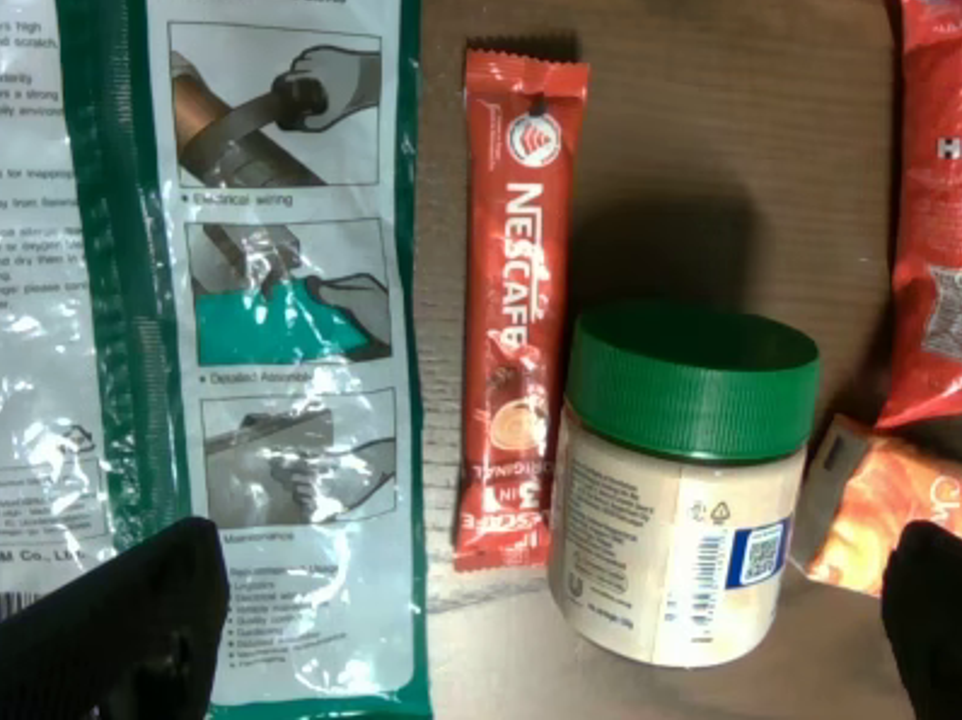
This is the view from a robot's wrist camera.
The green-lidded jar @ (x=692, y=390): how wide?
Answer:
approximately 60 millimeters
